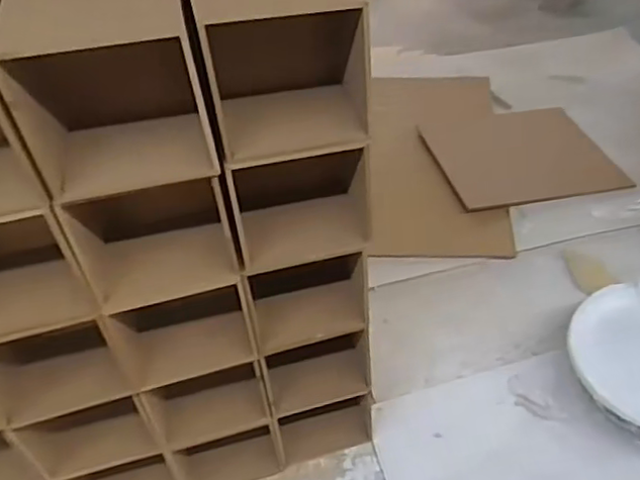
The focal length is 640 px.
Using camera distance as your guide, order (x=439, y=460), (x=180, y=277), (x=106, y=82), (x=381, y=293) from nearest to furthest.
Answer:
(x=106, y=82), (x=180, y=277), (x=439, y=460), (x=381, y=293)

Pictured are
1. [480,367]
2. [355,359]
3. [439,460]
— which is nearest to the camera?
[355,359]

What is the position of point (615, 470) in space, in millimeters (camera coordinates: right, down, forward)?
(367, 287, 758)

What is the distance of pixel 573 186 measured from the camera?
115.5 centimetres

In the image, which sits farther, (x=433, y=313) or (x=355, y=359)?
(x=433, y=313)

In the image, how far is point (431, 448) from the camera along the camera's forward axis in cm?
78.4

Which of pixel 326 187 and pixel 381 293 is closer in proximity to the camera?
pixel 326 187

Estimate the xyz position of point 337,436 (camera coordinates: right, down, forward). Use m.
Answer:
(0.025, 0.244, 0.804)

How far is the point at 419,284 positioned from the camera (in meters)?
0.950

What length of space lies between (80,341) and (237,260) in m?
0.169

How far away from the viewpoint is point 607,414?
2.456ft

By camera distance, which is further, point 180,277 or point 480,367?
point 480,367

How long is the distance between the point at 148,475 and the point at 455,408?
1.258 ft

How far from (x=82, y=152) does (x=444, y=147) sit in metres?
0.971

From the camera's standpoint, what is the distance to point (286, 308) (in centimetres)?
66.0

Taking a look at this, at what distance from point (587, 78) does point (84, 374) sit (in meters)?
1.315

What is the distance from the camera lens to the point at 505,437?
791 millimetres

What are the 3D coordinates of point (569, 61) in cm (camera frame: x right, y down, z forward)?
(62.7, -44.9, 152.8)

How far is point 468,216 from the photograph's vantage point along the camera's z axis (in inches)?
44.15

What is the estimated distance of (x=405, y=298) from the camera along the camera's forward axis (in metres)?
0.938

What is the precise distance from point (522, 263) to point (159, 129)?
2.136 feet

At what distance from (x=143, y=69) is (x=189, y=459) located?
0.454 m

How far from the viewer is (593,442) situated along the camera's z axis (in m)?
0.765
